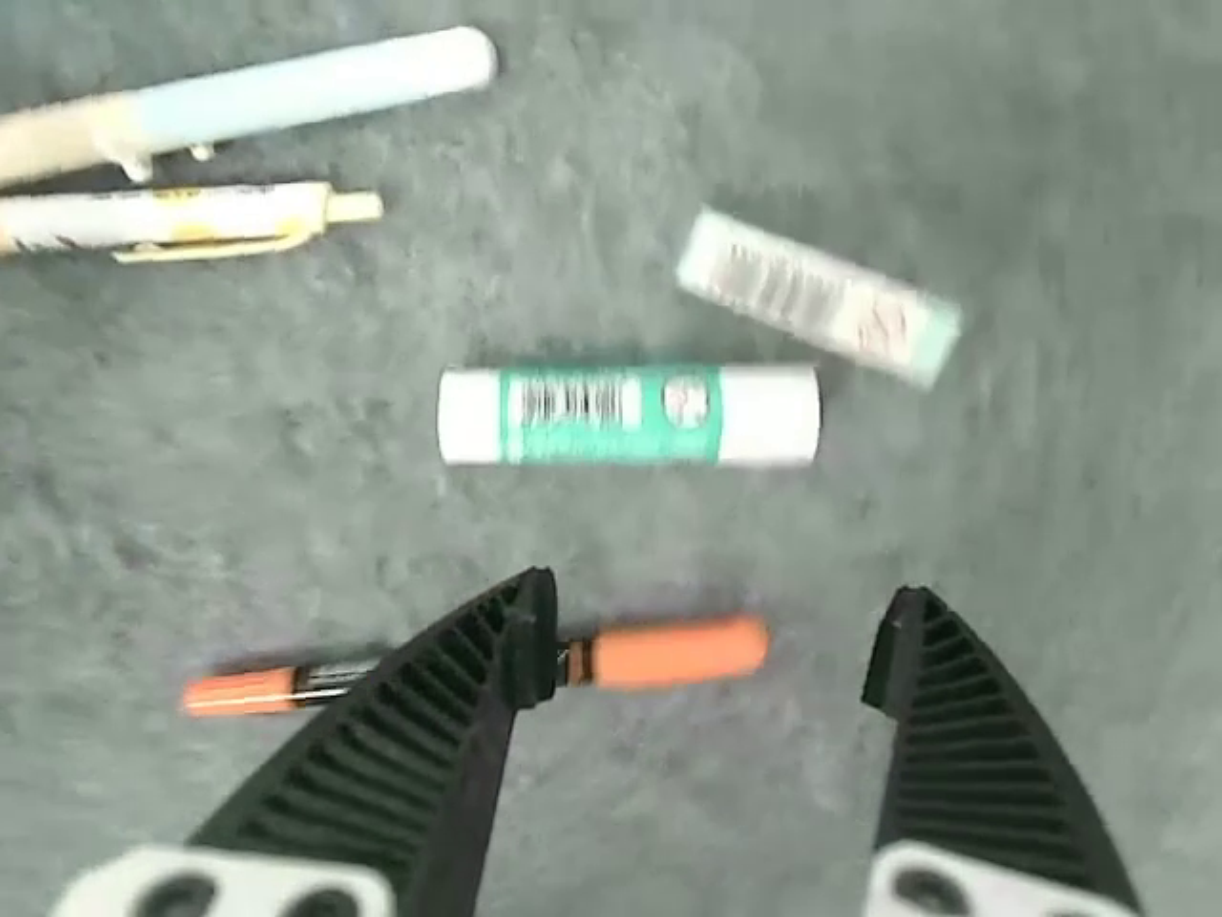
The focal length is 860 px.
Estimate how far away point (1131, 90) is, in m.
0.188
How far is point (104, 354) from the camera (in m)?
0.195
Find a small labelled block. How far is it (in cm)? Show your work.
Position in the image: (820, 295)
Edges: (685, 246), (950, 350)
Span in the image = sqrt((950 - 685)^2 + (350 - 246)^2) = 285 px
Actual span: about 6.1 cm
Depth = focal length * actual span / span in the image = 860 * 6.1 / 285 = 18.4 cm
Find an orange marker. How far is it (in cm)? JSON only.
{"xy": [611, 656], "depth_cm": 20.5}
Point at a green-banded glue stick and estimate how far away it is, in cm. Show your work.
Position in the image: (631, 419)
Edges: (438, 413), (819, 416)
Span in the image = sqrt((819 - 438)^2 + (416 - 413)^2) = 381 px
Actual span: about 8.3 cm
Depth = focal length * actual span / span in the image = 860 * 8.3 / 381 = 18.7 cm
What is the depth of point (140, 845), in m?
0.228
